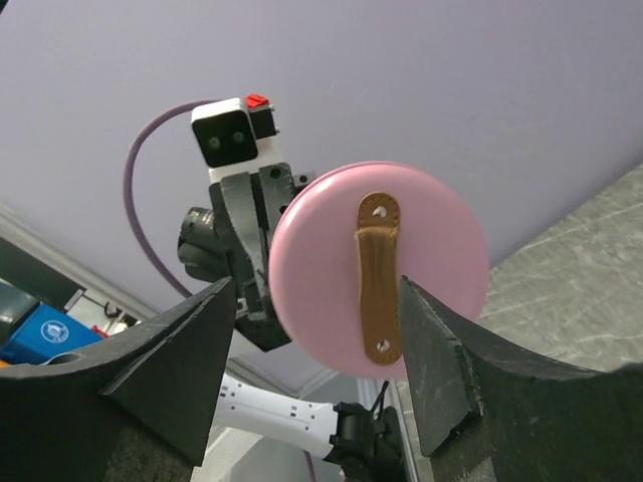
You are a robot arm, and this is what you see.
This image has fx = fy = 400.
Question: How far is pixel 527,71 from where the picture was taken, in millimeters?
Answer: Around 629 millimeters.

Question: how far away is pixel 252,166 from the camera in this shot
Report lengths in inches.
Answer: Around 12 inches.

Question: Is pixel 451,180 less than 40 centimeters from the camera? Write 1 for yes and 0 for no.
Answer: 0

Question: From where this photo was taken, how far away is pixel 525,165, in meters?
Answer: Around 0.70 meters.

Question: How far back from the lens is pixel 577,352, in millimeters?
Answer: Around 550 millimeters.

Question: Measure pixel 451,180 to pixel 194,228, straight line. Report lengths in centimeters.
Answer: Around 51 centimeters.

